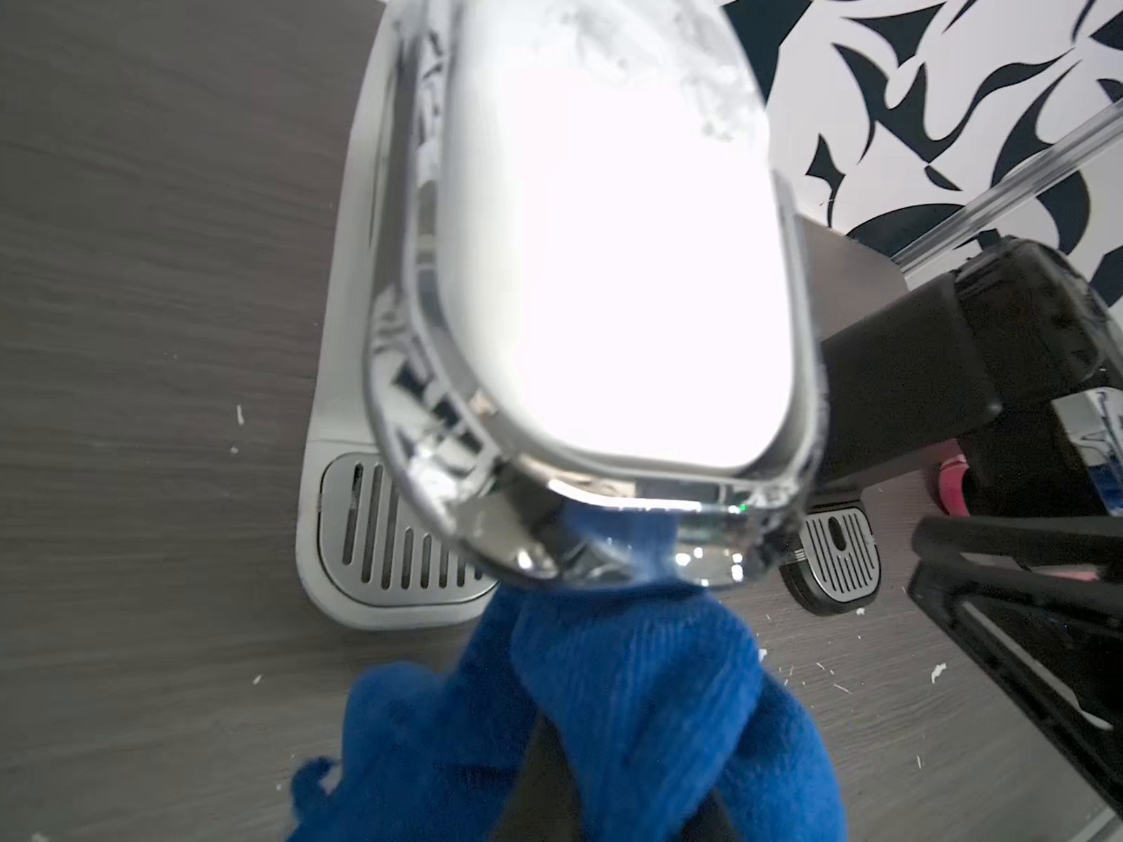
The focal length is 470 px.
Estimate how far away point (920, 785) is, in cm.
38.6
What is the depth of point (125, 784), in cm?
18.0
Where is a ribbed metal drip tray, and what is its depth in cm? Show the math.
Position in the image: (390, 565)
Edges: (322, 483), (435, 605)
Apparent span = sqrt((435 - 322)^2 + (605 - 483)^2) = 166 px
Actual span ≈ 8.0 cm
Depth = focal length * actual span / apparent span = 470 * 8.0 / 166 = 22.7 cm
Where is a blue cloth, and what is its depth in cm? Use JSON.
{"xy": [737, 729], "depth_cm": 6.3}
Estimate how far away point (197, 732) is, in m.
0.19
